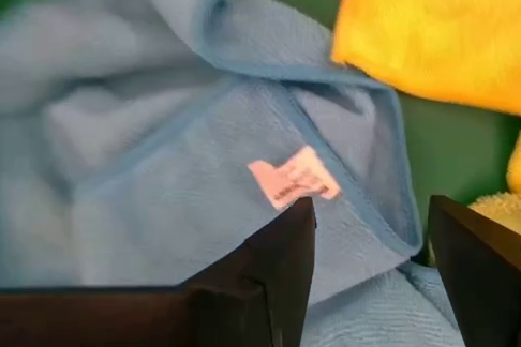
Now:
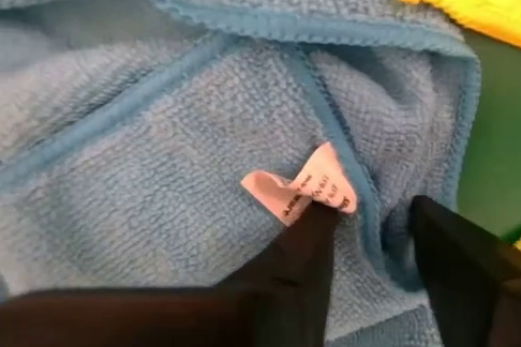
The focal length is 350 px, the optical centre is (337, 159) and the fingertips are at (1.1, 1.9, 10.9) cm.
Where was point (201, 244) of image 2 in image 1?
[218, 225]
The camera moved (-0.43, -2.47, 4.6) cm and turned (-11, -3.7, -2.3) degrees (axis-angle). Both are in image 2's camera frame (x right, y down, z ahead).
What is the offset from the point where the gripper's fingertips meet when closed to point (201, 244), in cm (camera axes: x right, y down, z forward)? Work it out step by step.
In image 1: (218, 225)
Lens distortion: small
With the camera's turn undone = (218, 225) rotated by (11, 3.7, 2.3) degrees = (243, 152)
Parallax in y = 152 - 244 = -92 px
Pixels from centre = 152 - 159 = -7 px
Depth = (focal length * move down - pixels from centre * move ahead) / parallax = (350 * (-2.47) - (-7) * 4.6) / (-92) = (-864.5 - (-32.2)) / (-92) = -832.3 / (-92) = 9.0 cm
Right of the camera = (x - centre x) * depth / focal length = (201 - 337) * 9.0 / 350 = -3.5 cm
Down from the camera = (y - centre y) * depth / focal length = (244 - 159) * 9.0 / 350 = 2.2 cm
Offset = (right, down, depth) - fingertips = (-3.5, 2.2, 9.0) - (1.1, 1.9, 10.9) = (-4.6, 0.3, -1.9) cm
Between the fingers? maybe
